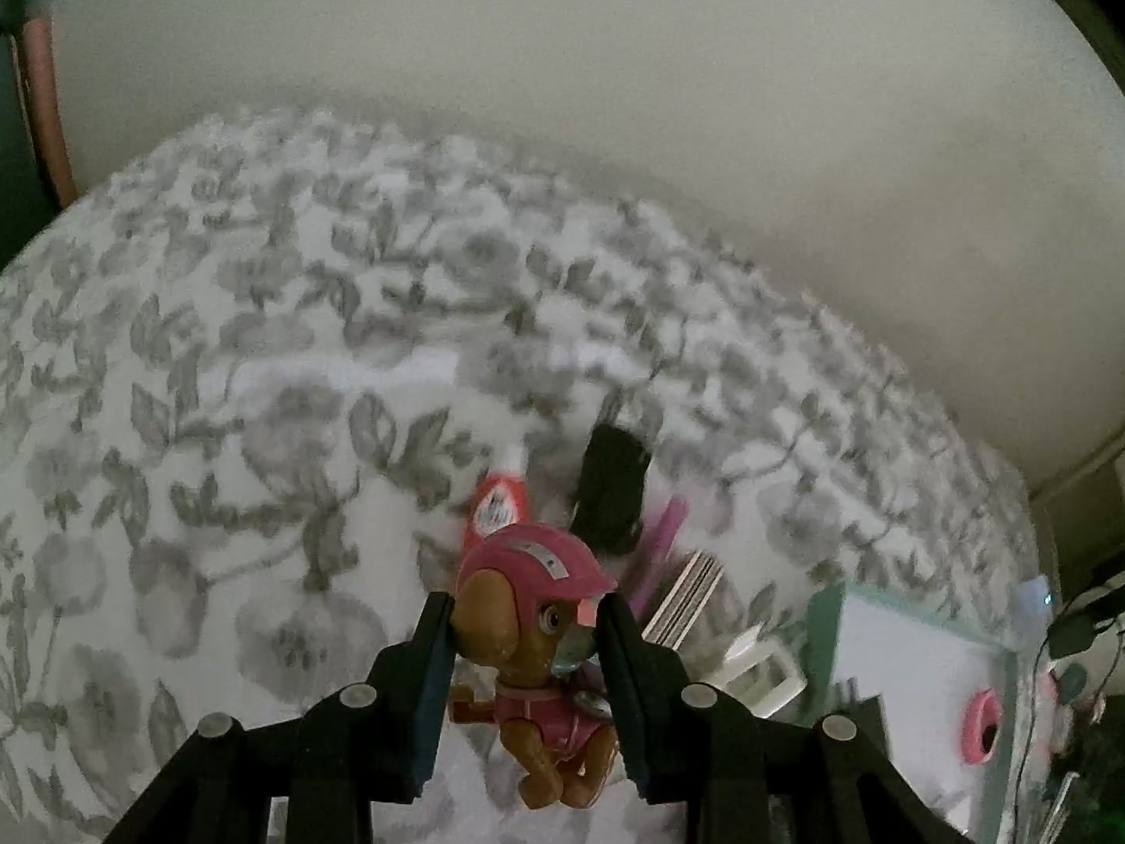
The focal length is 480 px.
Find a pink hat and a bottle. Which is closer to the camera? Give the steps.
Pink hat: at (544, 562), depth ~ 11.0 cm
Bottle: at (500, 502), depth ~ 22.3 cm
Depths: 11.0 < 22.3
Answer: pink hat
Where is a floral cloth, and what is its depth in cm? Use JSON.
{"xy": [192, 459], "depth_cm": 21.7}
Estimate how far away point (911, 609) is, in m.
0.23
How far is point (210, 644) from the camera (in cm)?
18.1
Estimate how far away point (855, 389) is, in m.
0.35
